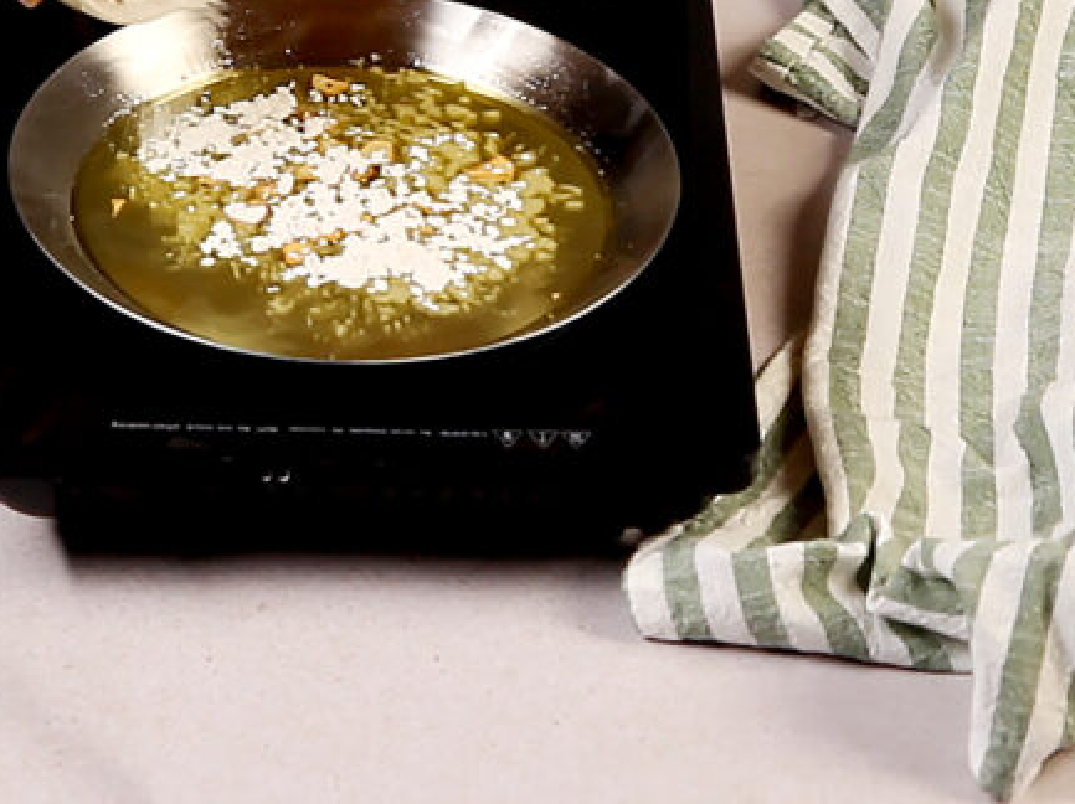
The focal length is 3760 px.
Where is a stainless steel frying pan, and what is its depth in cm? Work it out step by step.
Pixel: (346, 28)
Edges: (70, 60), (651, 105)
Apparent size = √((651 − 70)² + (105 − 60)²) = 583 px
Actual size ≈ 21.7 cm
Distance from the camera = focal length × actual size ÷ apparent size = 3760 × 21.7 ÷ 583 = 140.0 cm
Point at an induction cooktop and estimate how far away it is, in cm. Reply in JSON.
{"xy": [366, 425], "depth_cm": 119.5}
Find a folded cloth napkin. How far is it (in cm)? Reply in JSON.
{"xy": [1053, 328], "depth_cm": 130.2}
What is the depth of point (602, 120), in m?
1.37
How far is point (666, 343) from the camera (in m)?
1.24
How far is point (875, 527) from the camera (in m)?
1.20
